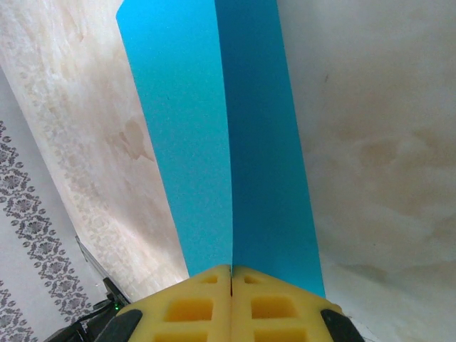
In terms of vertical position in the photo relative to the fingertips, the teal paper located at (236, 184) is further up.
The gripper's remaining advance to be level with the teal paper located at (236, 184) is 0.3 in.
